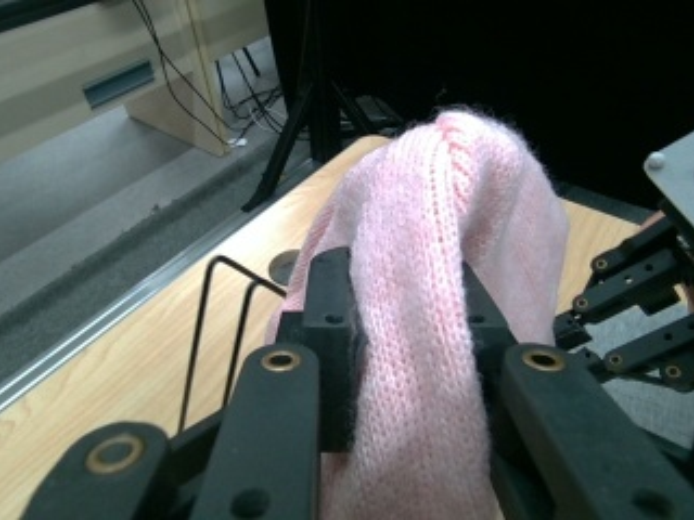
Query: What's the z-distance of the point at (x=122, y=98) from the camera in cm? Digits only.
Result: 129.0
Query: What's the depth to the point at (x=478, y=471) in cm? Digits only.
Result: 7.4
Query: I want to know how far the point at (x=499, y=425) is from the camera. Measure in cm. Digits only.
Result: 7.3
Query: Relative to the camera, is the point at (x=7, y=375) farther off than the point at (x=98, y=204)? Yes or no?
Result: no
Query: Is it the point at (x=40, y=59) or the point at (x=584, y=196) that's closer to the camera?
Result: point at (x=40, y=59)
